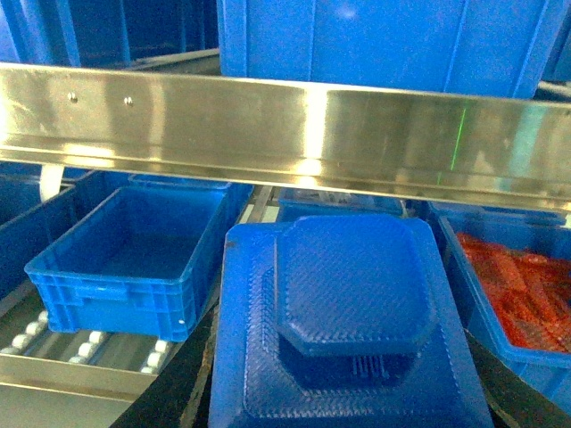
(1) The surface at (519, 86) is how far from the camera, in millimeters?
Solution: Looks like 340 millimeters.
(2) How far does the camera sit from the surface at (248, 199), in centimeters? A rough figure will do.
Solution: Around 134 centimeters.
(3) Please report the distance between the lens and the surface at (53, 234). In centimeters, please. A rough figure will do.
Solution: 93 centimeters, roughly.
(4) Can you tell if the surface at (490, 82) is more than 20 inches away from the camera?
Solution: No
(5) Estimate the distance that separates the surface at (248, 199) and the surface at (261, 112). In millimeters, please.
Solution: Roughly 1023 millimeters.
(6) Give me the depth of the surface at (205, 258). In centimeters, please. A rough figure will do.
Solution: Roughly 82 centimeters from the viewpoint.
